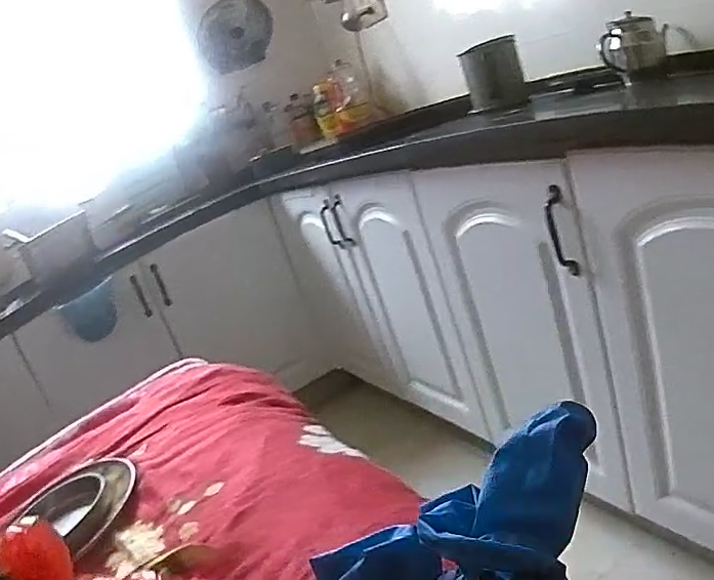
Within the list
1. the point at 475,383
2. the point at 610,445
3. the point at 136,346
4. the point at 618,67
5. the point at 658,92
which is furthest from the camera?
the point at 136,346

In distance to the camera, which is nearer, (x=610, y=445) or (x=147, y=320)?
(x=610, y=445)

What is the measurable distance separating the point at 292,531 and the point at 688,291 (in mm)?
522

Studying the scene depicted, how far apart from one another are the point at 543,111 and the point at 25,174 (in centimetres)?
188.7

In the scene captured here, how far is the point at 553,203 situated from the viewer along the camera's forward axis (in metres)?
0.797

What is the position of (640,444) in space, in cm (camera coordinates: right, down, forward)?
(41.4, 21.9, 83.4)

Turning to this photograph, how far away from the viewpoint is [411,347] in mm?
1456

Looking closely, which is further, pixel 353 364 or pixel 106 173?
pixel 106 173

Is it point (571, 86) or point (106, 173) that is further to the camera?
point (106, 173)

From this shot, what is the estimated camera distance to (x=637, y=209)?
2.242 ft

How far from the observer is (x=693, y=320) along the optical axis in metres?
0.664

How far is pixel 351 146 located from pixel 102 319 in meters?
0.818

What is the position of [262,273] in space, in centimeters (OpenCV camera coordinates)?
(-28.4, -5.7, 189.1)

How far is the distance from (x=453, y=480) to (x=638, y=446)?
0.589m

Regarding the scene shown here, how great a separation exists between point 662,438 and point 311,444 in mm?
538

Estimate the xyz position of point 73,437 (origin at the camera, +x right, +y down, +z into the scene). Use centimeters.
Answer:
(-42.8, 18.8, 84.8)

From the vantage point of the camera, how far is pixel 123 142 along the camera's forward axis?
85.70 inches

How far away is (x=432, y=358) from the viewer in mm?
1374

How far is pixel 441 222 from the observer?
1096 millimetres

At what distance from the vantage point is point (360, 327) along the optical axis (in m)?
1.679

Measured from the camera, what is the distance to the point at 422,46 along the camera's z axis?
6.233 ft

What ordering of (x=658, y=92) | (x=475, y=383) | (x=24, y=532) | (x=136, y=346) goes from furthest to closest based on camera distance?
(x=136, y=346) > (x=475, y=383) > (x=658, y=92) > (x=24, y=532)

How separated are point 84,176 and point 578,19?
1.684 meters
